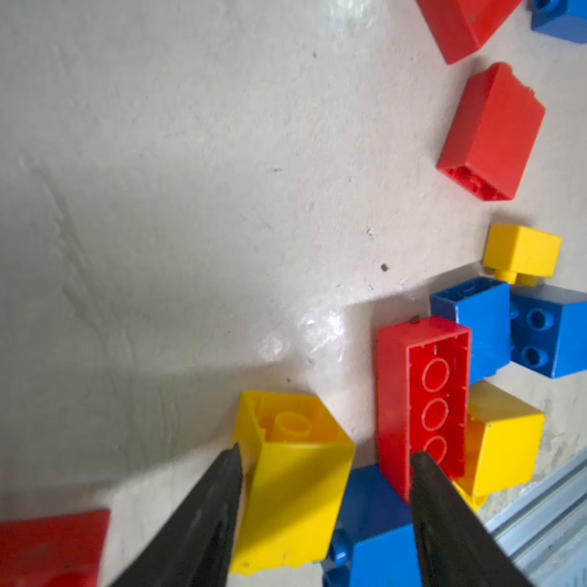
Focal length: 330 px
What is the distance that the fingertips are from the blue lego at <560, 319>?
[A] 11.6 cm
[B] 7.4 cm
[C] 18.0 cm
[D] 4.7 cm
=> A
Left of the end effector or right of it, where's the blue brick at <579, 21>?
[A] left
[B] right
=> B
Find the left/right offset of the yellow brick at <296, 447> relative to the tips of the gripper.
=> left by 0.8 cm
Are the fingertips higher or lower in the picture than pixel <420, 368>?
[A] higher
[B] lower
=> B
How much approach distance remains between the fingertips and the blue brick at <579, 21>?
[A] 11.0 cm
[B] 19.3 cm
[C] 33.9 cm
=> A
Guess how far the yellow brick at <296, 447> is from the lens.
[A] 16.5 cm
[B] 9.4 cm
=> B
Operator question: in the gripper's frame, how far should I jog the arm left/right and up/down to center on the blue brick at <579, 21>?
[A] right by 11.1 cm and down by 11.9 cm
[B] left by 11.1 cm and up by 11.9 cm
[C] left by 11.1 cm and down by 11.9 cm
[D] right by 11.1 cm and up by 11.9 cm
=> D
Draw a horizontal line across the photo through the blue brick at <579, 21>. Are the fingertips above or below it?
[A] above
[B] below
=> B
